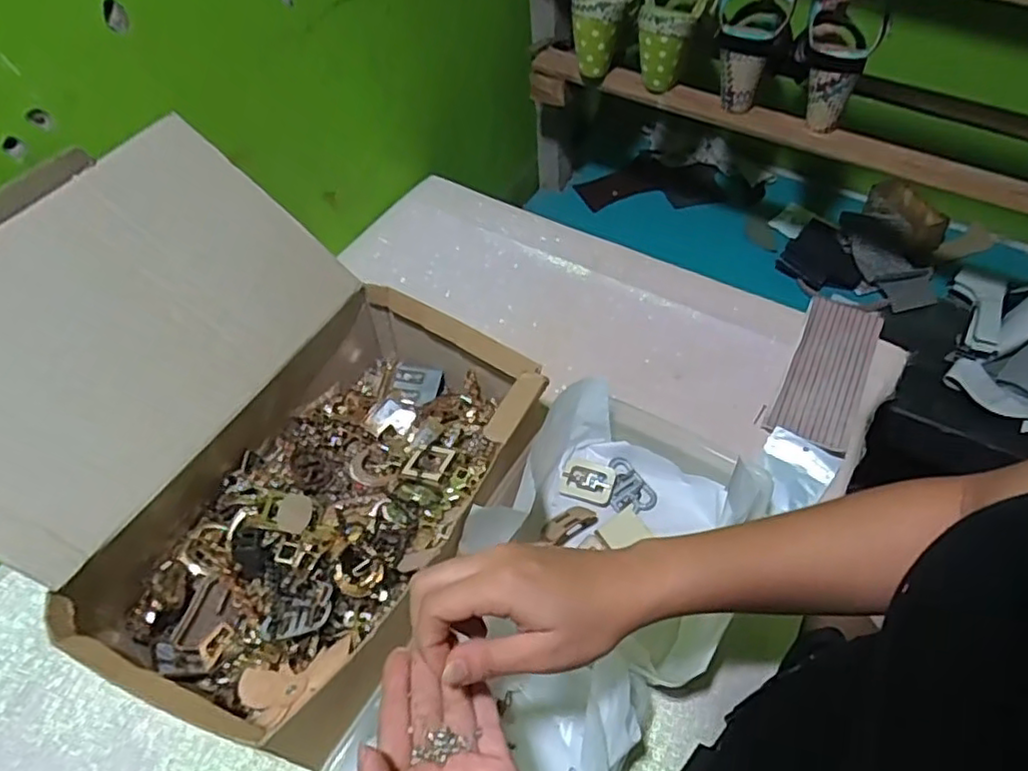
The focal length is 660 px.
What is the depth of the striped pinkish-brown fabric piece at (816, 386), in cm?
68.3
